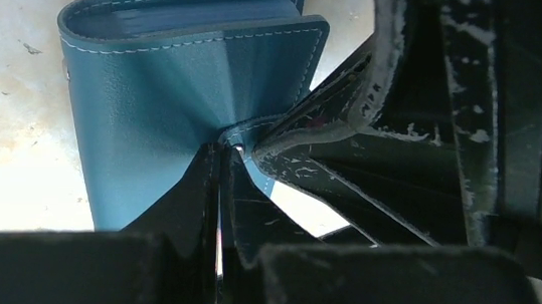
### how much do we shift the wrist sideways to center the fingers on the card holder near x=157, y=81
left by 17 mm

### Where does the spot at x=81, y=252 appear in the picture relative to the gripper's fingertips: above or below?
below

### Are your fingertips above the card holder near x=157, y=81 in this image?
no

